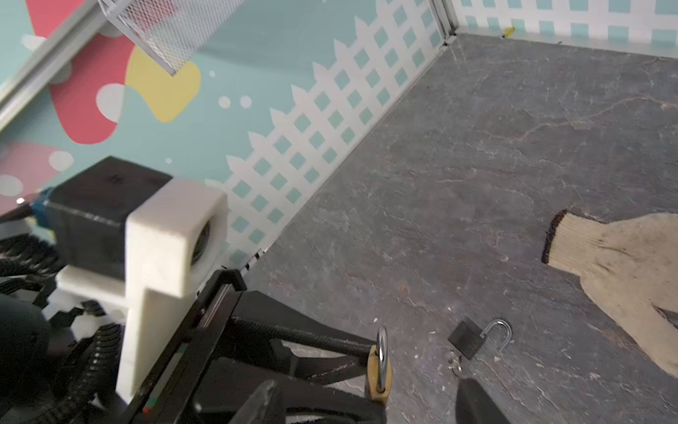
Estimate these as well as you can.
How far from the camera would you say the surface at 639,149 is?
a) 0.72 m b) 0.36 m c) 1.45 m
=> b)
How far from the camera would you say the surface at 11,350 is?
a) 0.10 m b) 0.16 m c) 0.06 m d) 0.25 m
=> b)
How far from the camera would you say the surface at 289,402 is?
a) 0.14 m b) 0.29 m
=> a)
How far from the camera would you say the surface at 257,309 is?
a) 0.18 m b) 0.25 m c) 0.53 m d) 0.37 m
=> a)
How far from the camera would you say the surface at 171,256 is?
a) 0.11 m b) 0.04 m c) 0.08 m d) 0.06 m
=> a)
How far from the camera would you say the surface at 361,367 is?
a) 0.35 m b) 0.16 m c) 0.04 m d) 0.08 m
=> b)
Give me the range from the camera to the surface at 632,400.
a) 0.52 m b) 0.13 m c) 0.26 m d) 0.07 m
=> c)
